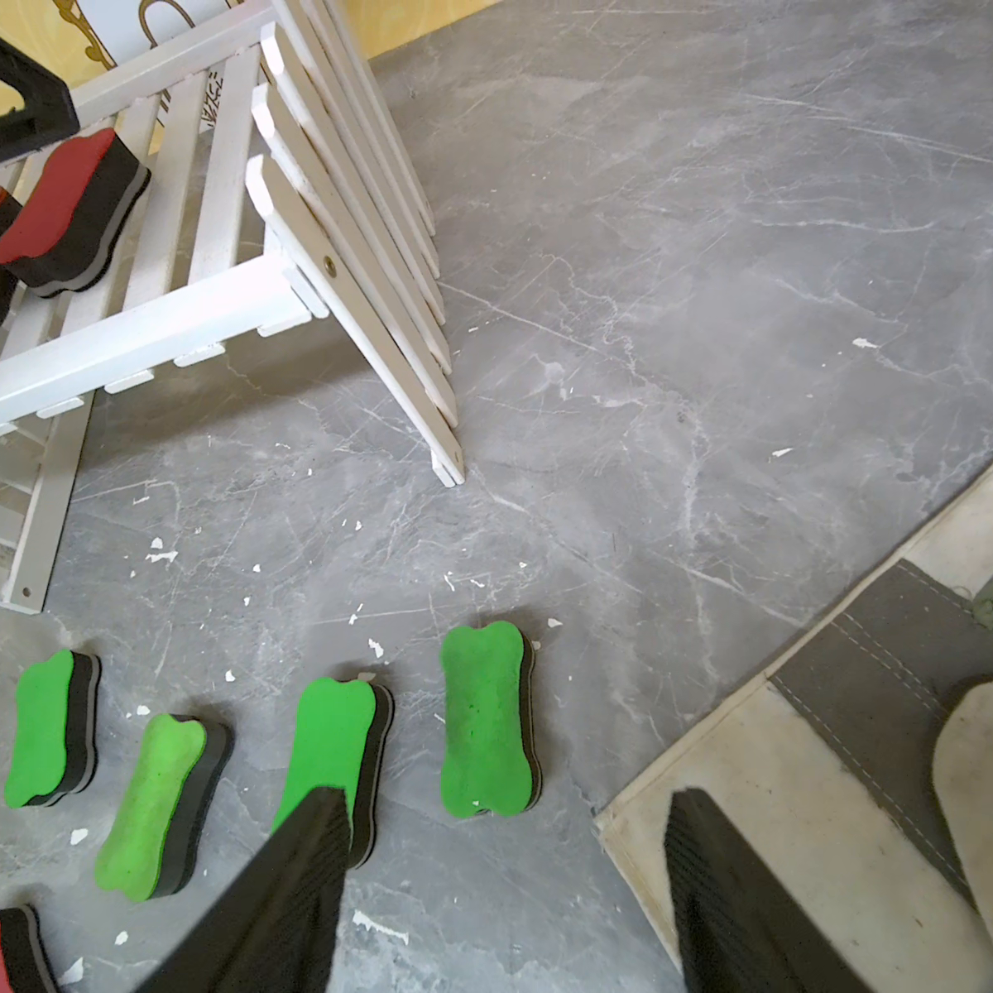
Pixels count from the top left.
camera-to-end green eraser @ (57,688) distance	30.2 cm
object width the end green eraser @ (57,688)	4.0 cm
